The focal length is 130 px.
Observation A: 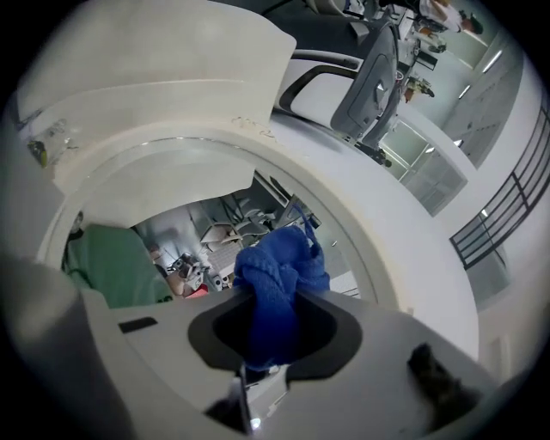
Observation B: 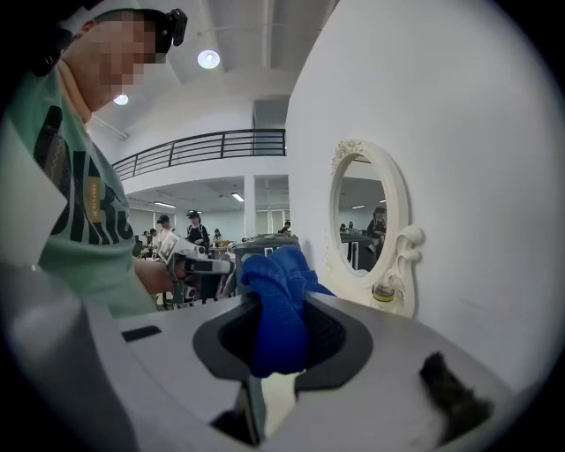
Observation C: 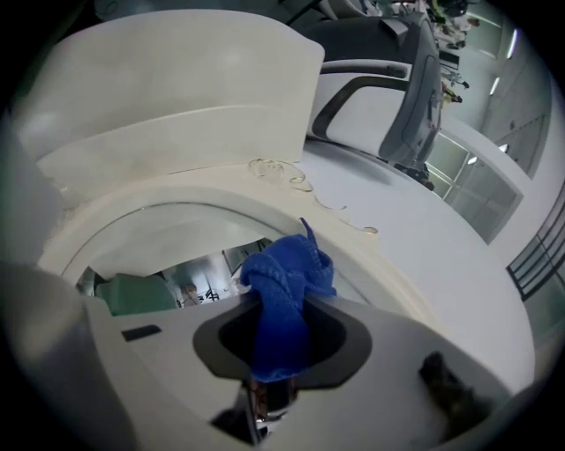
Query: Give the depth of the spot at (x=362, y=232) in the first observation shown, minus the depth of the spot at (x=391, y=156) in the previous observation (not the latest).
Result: -15.2 centimetres
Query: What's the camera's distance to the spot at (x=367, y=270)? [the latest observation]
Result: 12.1 centimetres
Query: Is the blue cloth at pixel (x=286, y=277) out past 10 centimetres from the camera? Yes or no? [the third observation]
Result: no
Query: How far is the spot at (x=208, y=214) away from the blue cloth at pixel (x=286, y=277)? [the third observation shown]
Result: 19.0 centimetres
